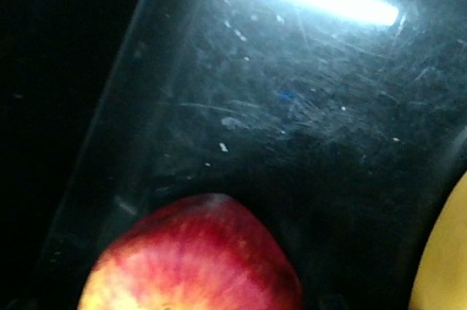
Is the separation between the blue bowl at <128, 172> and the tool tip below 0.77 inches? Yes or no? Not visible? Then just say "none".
none
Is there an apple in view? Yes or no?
Yes.
